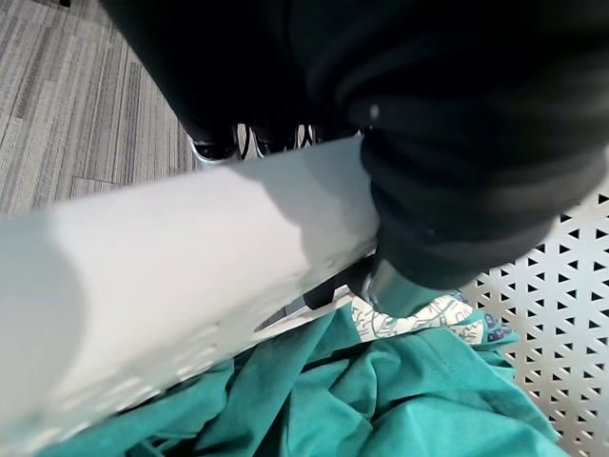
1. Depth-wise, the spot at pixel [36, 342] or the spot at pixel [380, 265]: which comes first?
the spot at pixel [36, 342]
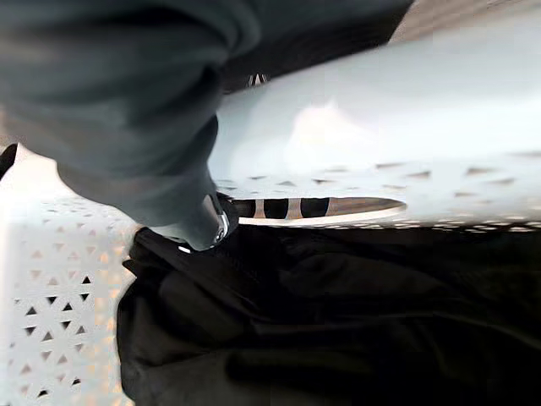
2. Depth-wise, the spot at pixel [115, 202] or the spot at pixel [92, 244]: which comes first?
the spot at pixel [115, 202]
